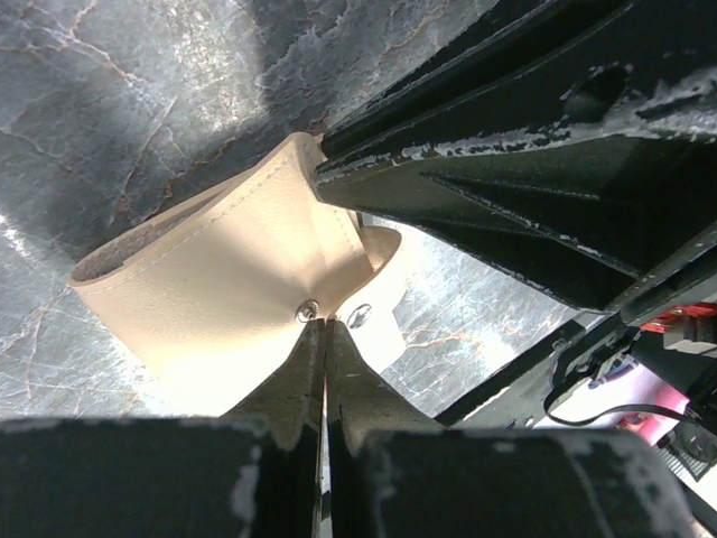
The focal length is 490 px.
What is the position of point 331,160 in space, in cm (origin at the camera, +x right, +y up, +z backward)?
(-0.7, 2.7, -12.3)

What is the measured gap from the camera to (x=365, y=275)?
15.8 cm

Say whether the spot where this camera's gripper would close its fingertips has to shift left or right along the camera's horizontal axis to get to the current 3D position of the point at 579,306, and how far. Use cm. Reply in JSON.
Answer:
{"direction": "right", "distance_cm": 6.2}

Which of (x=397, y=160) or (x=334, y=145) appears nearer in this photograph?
(x=397, y=160)

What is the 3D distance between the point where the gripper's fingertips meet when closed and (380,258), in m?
0.03

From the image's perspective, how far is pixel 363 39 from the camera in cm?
13.0

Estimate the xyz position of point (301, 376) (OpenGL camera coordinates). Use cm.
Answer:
(-1.2, -2.2, -9.8)

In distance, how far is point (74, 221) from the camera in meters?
0.11

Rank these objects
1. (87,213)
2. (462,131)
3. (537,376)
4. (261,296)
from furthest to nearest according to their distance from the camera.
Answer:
(537,376), (261,296), (87,213), (462,131)

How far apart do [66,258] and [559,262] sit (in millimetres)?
122

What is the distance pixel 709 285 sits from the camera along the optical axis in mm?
86

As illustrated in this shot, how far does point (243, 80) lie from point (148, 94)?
23 mm

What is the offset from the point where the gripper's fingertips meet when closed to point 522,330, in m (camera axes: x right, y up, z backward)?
(0.113, -0.019, -0.162)

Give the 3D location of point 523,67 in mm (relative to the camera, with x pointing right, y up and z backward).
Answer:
(28, 34, -83)

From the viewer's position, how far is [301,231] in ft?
0.45

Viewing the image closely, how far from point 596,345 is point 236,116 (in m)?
0.36

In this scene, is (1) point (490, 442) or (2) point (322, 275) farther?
(2) point (322, 275)

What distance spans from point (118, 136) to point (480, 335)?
0.22 metres

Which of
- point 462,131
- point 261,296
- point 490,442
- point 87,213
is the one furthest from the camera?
point 261,296

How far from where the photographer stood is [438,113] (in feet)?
0.32

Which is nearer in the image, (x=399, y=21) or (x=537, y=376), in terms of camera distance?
(x=399, y=21)

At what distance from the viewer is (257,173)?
0.12 meters

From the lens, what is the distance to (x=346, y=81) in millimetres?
134

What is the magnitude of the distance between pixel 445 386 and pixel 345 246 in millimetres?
176

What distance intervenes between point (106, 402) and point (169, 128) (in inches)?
3.71

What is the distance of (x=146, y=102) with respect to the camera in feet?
0.35

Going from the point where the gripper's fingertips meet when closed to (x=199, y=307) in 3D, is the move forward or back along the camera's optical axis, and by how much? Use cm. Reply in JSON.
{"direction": "back", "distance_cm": 2.0}
